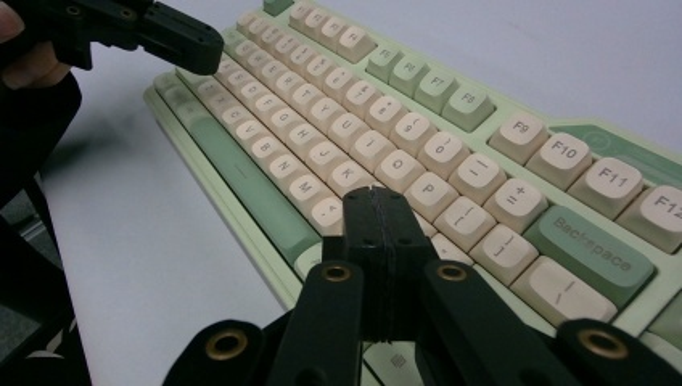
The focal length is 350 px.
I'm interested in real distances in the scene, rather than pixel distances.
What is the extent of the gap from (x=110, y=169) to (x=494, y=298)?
0.272 m

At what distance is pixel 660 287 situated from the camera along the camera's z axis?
11.5 centimetres

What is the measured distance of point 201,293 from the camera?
0.591 feet

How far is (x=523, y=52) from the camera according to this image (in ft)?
0.741

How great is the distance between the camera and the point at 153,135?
26.1 cm

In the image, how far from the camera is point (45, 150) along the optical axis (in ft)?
0.822

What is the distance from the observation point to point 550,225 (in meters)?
0.126

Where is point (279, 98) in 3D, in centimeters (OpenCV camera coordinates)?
(-3.6, -5.6, 20.8)

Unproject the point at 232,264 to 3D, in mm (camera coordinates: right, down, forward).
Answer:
(-57, 38, 186)

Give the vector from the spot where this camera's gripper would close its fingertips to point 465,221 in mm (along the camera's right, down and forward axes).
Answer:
(41, 5, 26)

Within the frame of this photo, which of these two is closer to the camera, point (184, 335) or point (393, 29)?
point (184, 335)

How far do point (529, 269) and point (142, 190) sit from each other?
22.8 cm

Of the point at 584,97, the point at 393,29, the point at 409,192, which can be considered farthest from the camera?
the point at 393,29

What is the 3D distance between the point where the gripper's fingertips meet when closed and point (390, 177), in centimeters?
5.0

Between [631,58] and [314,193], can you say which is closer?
[314,193]

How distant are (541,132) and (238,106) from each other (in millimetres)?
162

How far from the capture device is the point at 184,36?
0.184m

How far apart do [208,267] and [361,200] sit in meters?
0.125

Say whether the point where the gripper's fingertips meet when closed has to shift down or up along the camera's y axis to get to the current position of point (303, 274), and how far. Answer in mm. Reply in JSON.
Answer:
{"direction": "down", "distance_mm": 27}

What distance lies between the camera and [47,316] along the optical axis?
44.5 centimetres

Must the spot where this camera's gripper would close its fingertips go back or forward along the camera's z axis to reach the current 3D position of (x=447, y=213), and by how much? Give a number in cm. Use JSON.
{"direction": "forward", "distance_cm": 2.9}

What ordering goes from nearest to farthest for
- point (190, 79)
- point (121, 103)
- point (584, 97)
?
point (584, 97) < point (190, 79) < point (121, 103)

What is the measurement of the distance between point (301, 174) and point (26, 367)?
30.0 centimetres

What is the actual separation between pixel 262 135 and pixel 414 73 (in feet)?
0.288

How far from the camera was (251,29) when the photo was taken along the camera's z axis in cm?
25.0

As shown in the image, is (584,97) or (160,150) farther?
(160,150)

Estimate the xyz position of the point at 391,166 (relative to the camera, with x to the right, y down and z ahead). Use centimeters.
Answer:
(2.3, -1.2, 16.1)
